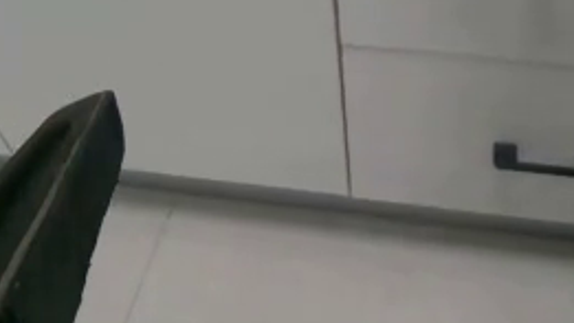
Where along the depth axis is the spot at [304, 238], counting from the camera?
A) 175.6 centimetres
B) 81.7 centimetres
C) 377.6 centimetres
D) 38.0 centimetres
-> B) 81.7 centimetres
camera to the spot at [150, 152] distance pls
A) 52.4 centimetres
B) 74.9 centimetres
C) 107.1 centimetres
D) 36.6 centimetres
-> B) 74.9 centimetres
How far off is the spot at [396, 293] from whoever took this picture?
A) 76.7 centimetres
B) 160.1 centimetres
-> A) 76.7 centimetres
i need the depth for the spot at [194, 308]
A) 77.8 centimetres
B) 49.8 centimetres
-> A) 77.8 centimetres
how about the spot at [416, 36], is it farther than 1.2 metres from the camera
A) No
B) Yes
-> A) No
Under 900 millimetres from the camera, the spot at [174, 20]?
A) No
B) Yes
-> B) Yes
